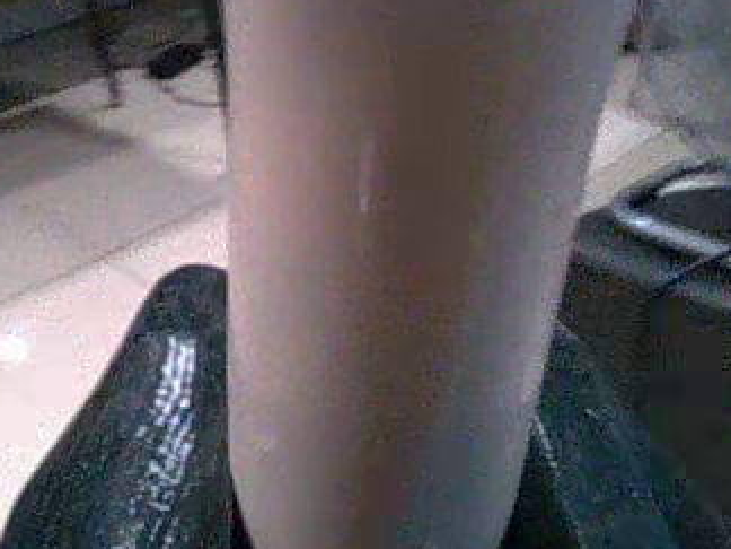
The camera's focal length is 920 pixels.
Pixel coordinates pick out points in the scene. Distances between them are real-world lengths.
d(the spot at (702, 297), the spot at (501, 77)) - 35.8 in
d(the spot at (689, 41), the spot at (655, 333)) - 11.2 in
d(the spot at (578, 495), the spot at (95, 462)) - 1.3 in
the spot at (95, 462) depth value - 2.5 in
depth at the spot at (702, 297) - 36.0 in
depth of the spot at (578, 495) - 2.5 in
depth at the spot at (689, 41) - 36.2 in
